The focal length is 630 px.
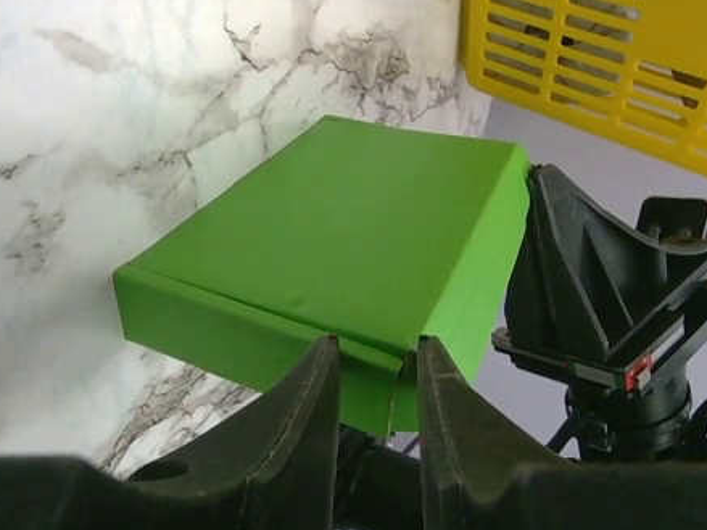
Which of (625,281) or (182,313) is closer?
(182,313)

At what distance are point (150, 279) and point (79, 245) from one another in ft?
0.063

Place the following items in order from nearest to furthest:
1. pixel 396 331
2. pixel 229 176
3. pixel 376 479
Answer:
pixel 396 331 → pixel 229 176 → pixel 376 479

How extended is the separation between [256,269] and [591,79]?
12.30 inches

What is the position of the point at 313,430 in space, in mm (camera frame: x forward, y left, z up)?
(89, 6, -23)

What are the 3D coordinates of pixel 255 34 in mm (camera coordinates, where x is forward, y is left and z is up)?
(199, 30, 71)

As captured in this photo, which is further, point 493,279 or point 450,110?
point 450,110

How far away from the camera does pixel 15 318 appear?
144 mm

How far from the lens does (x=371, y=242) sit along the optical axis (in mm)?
180

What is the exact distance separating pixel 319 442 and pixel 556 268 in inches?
6.87

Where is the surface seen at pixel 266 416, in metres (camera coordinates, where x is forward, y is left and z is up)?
(0.095, 0.013, -0.023)

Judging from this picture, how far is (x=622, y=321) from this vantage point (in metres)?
0.256

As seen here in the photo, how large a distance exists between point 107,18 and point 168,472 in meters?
0.110

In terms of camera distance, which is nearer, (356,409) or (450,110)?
(356,409)

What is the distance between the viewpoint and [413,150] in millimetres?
228

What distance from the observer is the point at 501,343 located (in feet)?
0.953

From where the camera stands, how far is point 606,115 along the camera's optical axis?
16.29 inches

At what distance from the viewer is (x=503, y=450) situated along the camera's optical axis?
7.9cm

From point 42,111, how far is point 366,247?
8.4 centimetres

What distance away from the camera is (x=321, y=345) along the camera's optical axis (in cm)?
13.5

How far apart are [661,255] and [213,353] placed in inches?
8.01

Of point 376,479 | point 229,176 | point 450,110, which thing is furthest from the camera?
point 450,110

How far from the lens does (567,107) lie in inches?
16.55
